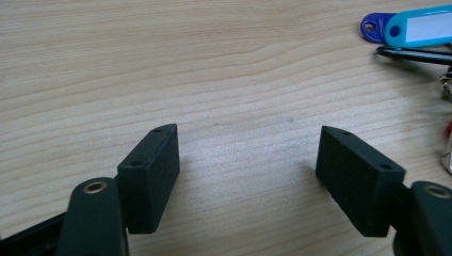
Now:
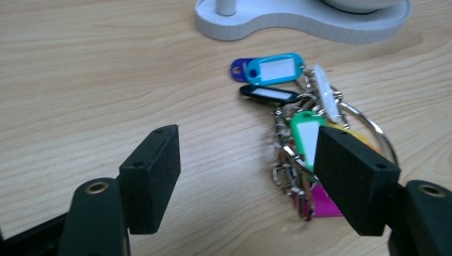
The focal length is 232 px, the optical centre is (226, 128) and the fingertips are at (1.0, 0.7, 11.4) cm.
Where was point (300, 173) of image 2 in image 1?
out of view
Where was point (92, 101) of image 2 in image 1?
[198, 52]
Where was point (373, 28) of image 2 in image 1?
out of view
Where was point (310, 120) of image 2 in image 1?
out of view
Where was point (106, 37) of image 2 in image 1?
out of view
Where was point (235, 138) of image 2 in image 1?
[377, 108]
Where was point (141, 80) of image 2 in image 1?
[251, 33]
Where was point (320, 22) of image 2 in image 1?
out of view
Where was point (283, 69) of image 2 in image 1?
[437, 27]
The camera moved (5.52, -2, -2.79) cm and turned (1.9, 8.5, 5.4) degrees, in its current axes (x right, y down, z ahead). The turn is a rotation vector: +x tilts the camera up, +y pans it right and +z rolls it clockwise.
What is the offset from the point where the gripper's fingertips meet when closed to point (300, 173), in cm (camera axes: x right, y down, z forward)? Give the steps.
In image 1: out of view, so can't triangulate
Estimated depth ~ 13.3 cm
Right of the camera = (x - centre x) * depth / focal length = (300 - 226) * 13.3 / 232 = 4.2 cm
Down from the camera = (y - centre y) * depth / focal length = (173 - 128) * 13.3 / 232 = 2.6 cm
Offset = (right, down, depth) - fingertips = (4.2, 2.6, 13.3) - (1.0, 0.7, 11.4) = (3.2, 1.9, 1.9) cm
Between the fingers? no
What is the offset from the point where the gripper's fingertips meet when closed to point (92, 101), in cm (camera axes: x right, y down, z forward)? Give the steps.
In image 1: (198, 52)
Lens distortion: small
With the camera's turn undone = (198, 52) rotated by (-1.9, -8.5, -5.4) degrees = (156, 63)
Disparity in x = 156 - 92 = 64 px
Pixels from centre = 156 - 226 = -70 px
Depth = (focal length * move right - pixels from centre * move ahead) / disparity = (232 * 5.52 - (-70) * (-2.79)) / 64 = (1280.64 - 195.3) / 64 = 1085.34 / 64 = 17.0 cm
Right of the camera = (x - centre x) * depth / focal length = (92 - 226) * 17.0 / 232 = -9.8 cm
Down from the camera = (y - centre y) * depth / focal length = (101 - 128) * 17.0 / 232 = -2.0 cm
Offset = (right, down, depth) - fingertips = (-9.8, -2.0, 17.0) - (1.0, 0.7, 11.4) = (-10.8, -2.7, 5.6) cm
Between the fingers? no
